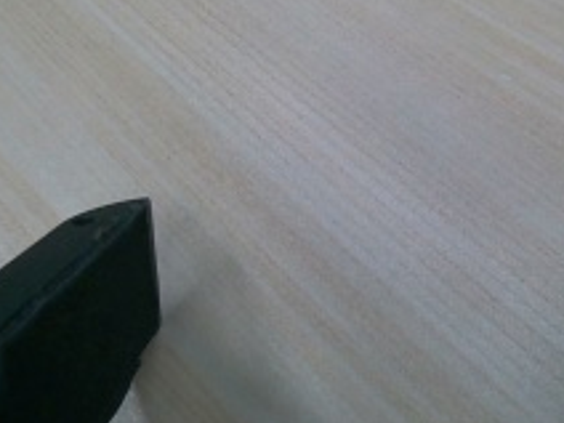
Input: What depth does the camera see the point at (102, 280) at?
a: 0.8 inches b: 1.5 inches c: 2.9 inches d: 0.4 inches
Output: c
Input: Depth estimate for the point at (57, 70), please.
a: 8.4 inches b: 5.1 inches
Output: b
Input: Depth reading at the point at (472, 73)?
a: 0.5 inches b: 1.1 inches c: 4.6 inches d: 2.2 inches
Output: c
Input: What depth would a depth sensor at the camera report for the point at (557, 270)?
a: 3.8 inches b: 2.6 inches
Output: a
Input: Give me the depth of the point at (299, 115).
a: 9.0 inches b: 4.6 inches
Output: b
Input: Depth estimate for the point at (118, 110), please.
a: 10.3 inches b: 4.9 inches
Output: b
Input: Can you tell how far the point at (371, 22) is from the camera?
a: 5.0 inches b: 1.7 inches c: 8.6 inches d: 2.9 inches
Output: a
